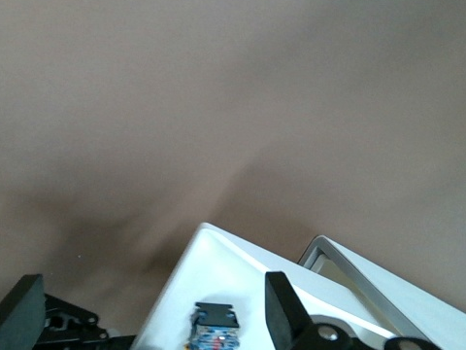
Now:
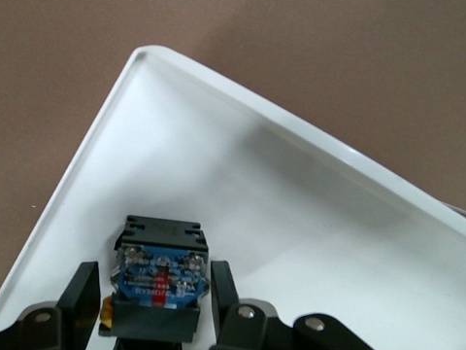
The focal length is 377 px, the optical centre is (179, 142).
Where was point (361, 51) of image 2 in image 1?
[274, 149]
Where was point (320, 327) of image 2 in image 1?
on the gripper
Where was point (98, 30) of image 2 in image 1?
[110, 151]
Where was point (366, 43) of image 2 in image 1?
[276, 144]
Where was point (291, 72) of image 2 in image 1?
[231, 166]
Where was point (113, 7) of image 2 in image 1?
[118, 137]
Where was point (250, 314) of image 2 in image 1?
on the gripper
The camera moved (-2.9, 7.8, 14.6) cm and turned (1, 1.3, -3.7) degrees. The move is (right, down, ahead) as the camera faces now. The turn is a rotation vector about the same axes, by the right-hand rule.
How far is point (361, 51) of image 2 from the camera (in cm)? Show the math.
Match in image 1: (274, 149)
Lens distortion: small
Corrected for the turn = (274, 149) rotated by (-1, -1.3, 3.7) degrees = (264, 161)
Shift in y = 161 - 51 = 110 px
Pixels from centre = 161 - 142 = 19 px
Depth = (focal length * move down - pixels from centre * move ahead) / shift = (377 * 7.8 - 19 * 14.6) / 110 = (2940.6 - 277.4) / 110 = 2663.2 / 110 = 24.2 cm
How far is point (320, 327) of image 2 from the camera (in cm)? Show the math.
Match in image 1: it moves with the camera, so can't triangulate
Depth by eye ≈ 10.4 cm
